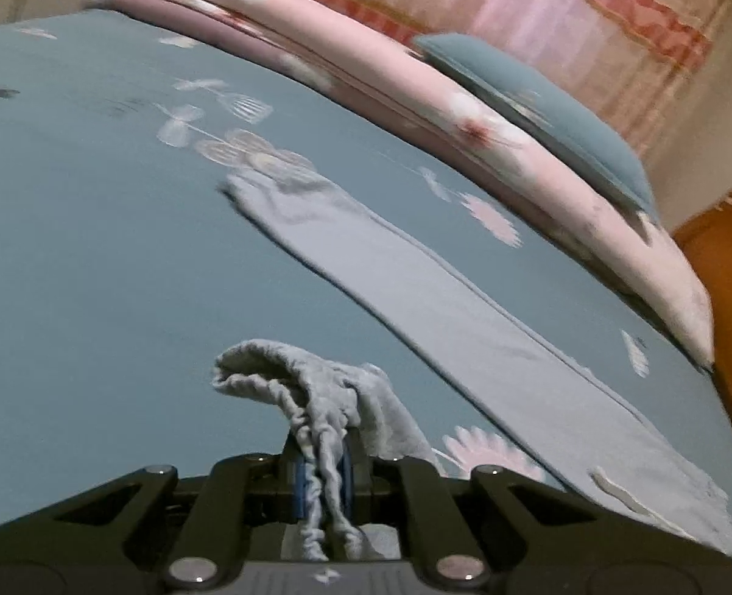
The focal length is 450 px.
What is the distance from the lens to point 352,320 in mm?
424

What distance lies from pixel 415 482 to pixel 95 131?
53.6cm

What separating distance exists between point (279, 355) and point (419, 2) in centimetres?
247.6

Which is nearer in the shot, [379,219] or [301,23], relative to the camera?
[379,219]

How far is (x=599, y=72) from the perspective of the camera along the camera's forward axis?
2.01 metres

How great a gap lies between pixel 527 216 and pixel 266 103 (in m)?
0.62

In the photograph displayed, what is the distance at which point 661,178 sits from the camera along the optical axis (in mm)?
2204

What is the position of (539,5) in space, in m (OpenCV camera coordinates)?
(0.936, -1.536, 1.894)

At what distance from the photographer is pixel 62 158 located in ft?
1.25

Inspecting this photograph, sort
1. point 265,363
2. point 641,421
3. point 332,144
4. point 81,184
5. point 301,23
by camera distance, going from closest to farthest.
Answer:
1. point 265,363
2. point 81,184
3. point 641,421
4. point 332,144
5. point 301,23

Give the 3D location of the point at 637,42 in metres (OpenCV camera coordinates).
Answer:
(1.499, -1.394, 1.842)

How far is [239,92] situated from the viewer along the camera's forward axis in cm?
72.6

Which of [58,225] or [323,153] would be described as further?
[323,153]

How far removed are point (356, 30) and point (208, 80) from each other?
15.08 inches

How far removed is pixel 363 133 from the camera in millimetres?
861

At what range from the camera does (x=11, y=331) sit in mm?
239

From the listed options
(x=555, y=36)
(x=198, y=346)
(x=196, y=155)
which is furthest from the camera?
(x=555, y=36)

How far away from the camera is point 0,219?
0.954 feet

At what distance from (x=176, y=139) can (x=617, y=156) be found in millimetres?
963

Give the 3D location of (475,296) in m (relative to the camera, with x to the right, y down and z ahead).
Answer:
(0.143, -0.002, 0.582)

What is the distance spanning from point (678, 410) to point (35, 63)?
1.30 meters

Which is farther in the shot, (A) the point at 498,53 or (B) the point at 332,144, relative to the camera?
(A) the point at 498,53

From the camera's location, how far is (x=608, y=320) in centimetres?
83.1
